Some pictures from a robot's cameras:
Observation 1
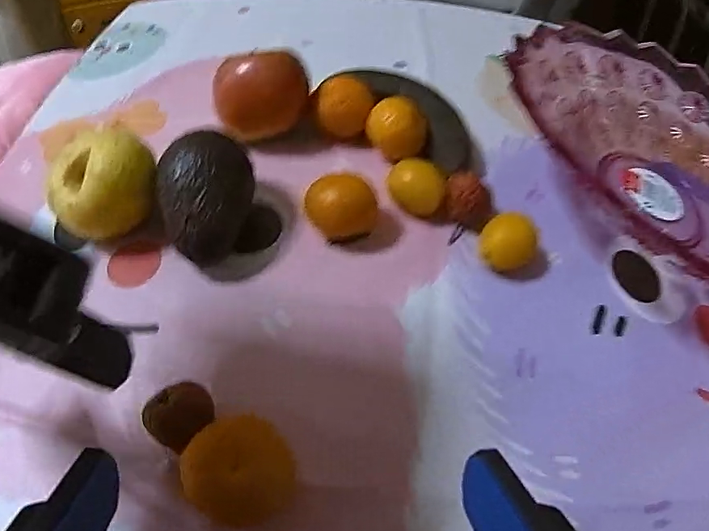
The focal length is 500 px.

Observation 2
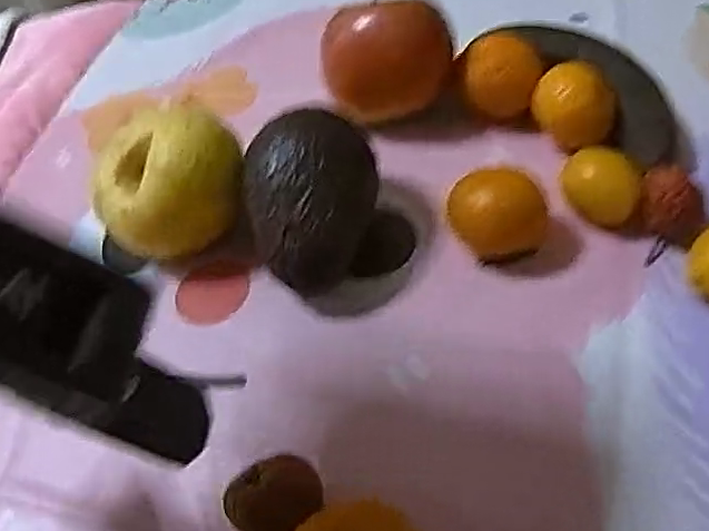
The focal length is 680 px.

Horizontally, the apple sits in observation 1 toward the left.
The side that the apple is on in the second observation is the left.
